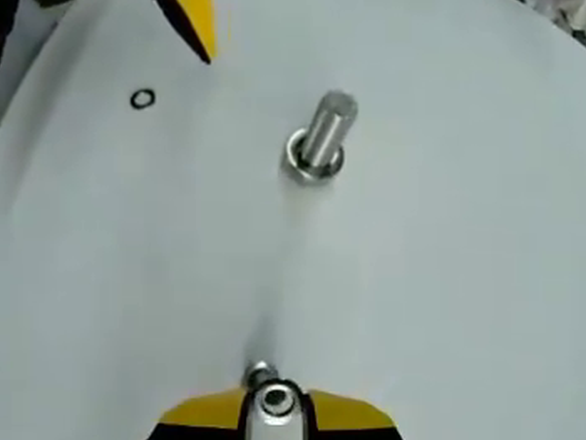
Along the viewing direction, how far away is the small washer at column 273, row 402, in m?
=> About 0.119 m from the camera.
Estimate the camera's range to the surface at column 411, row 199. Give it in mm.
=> Around 228 mm.
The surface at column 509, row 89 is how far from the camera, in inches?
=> About 11.8 in from the camera.
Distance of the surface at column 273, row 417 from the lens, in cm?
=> That's 11.6 cm.
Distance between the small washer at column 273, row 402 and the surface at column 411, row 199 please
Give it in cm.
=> Roughly 16.0 cm.
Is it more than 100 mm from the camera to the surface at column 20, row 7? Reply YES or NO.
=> YES
